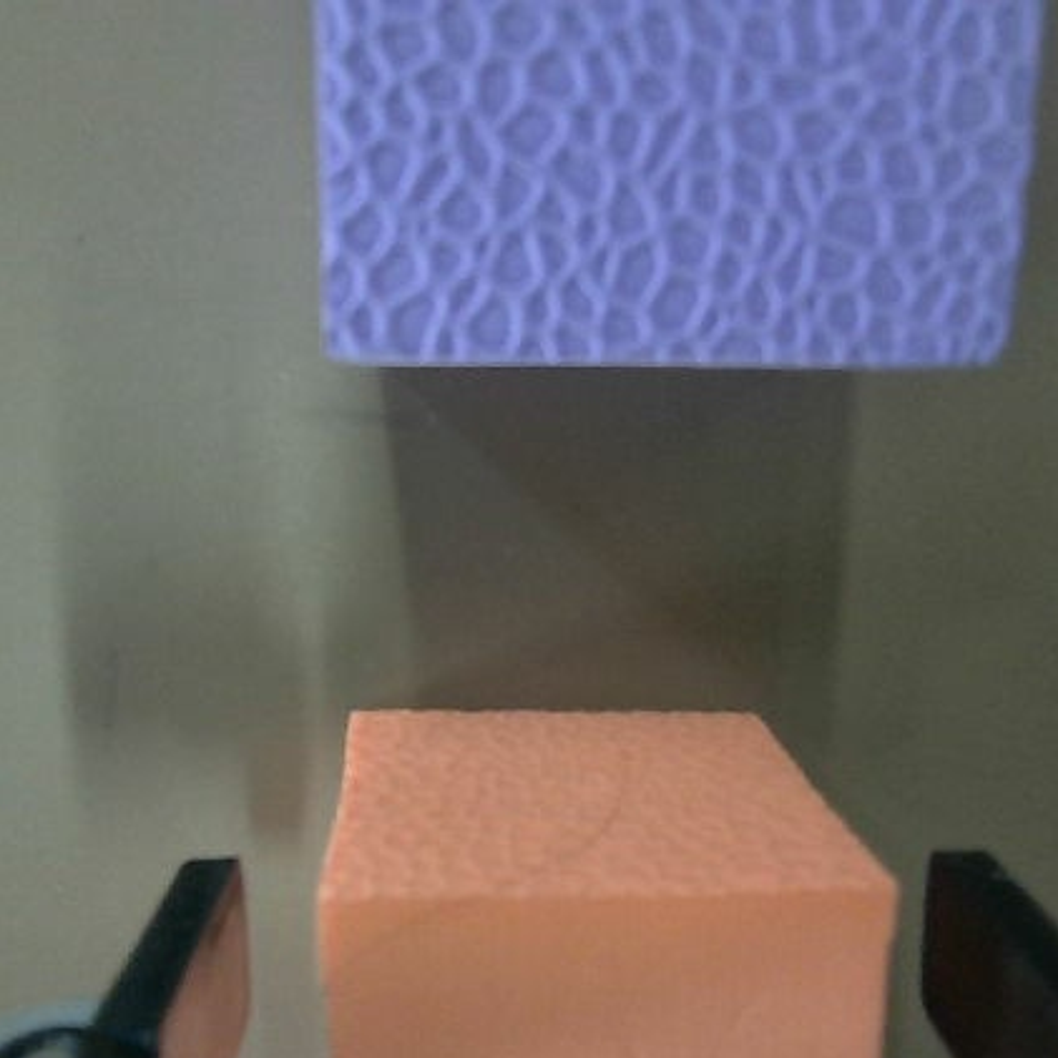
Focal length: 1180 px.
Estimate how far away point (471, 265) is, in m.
0.09
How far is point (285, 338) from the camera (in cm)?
15.8
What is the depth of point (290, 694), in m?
0.17
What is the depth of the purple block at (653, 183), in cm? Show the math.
True size ~ 5.6 cm
Edge pixels: (322, 183), (1024, 183)
Size in the image = 1024 - 322 = 702 px
Depth = focal length * true size / size in the image = 1180 * 5.6 / 702 = 9.4 cm
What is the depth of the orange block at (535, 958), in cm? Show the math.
True size ~ 5.6 cm
Edge pixels: (322, 958), (885, 958)
Size in the image = 885 - 322 = 563 px
Depth = focal length * true size / size in the image = 1180 * 5.6 / 563 = 11.7 cm
